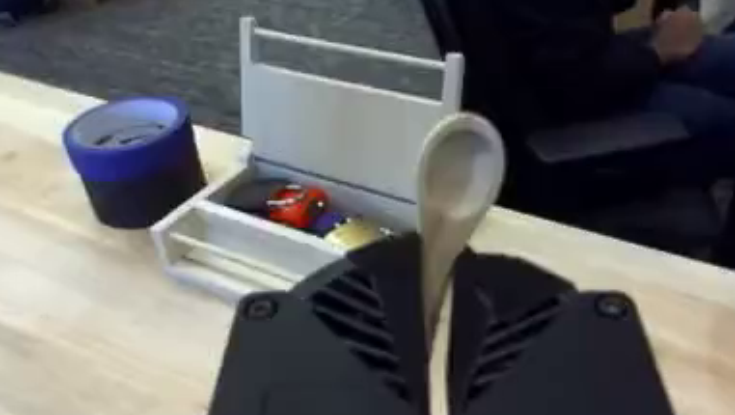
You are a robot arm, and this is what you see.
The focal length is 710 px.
Looking through the camera, the point at (226, 83) is about 298.1 centimeters away.
The camera sees the point at (24, 296) at a depth of 54.0 centimeters.
Comparing the point at (64, 80) with the point at (147, 207), the nearer to the camera is the point at (147, 207).
Relative to the camera, the point at (525, 8) sits at a depth of 104.4 centimeters.
